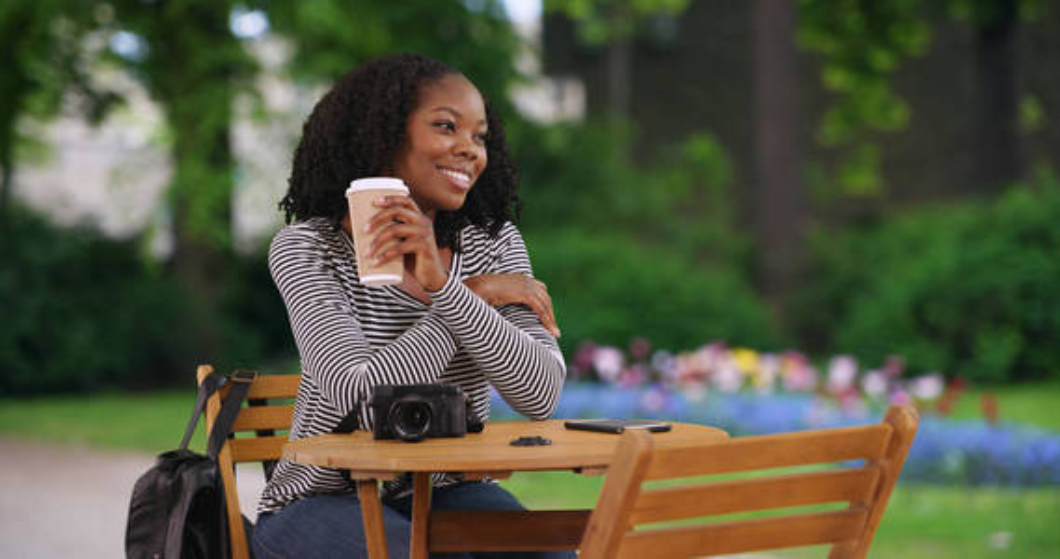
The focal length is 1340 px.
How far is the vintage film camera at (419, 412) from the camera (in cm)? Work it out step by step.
Edge pixels: (369, 425), (481, 421)
Physical size ≈ 24.0 cm
Size in pixels = √((481 − 369)² + (425 − 421)²) = 112 px
Distance from the camera = focal length × physical size ÷ size in pixels = 1340 × 24.0 ÷ 112 = 287.1 cm
